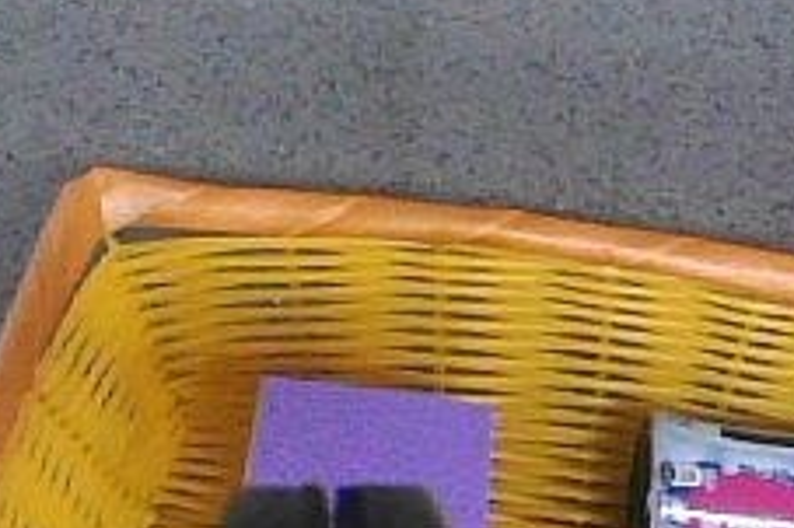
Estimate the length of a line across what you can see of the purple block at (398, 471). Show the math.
True size ≈ 5.9 cm
Endpoints: (255, 448), (493, 487)
Apparent size = √((493 - 255)² + (487 - 448)²) = 241 px
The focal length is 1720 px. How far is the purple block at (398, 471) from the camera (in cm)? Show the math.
Distance from the camera = focal length × true size / apparent size = 1720 × 5.9 / 241 = 42.1 cm
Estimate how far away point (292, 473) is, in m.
0.421
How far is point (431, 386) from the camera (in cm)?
48.8
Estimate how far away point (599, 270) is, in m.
0.462
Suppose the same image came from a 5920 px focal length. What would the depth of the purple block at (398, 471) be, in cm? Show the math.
Distance from the camera = focal length × true size / apparent size = 5920 × 5.9 / 241 = 144.9 cm
